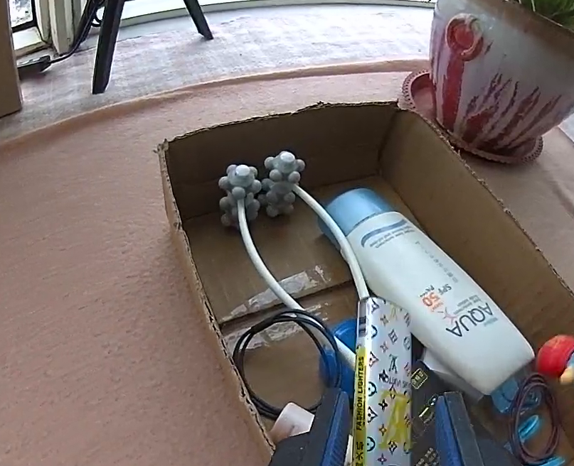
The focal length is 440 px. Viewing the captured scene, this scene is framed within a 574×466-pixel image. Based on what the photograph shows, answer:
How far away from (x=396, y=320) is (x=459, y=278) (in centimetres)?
10.0

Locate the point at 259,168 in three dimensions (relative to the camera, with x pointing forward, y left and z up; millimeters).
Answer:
(270, 18, 40)

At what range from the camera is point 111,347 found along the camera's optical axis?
0.719 feet

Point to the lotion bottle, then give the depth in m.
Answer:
(426, 293), 0.201 m

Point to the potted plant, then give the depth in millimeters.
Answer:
(511,80), 282 millimeters

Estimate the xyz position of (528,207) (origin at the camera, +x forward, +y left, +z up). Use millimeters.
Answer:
(328, -201, 26)

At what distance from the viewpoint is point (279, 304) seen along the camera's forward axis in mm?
238

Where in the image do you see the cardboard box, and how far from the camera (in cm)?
[540,272], 20.9 cm

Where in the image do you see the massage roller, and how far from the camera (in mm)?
(281,194), 260 mm

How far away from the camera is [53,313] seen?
0.227 metres

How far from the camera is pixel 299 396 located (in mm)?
208

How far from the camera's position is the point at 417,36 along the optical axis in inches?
20.94

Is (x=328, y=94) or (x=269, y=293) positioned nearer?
(x=269, y=293)

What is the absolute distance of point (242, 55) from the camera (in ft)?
1.415

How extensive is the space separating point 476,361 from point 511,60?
0.223m

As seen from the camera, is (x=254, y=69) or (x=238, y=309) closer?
(x=238, y=309)

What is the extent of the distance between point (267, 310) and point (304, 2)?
0.469m

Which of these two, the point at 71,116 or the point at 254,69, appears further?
the point at 254,69

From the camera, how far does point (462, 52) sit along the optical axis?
29.6 cm

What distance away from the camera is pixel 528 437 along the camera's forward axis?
18.5 centimetres

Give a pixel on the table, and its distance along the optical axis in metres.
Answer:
[56, 300], 0.233 metres
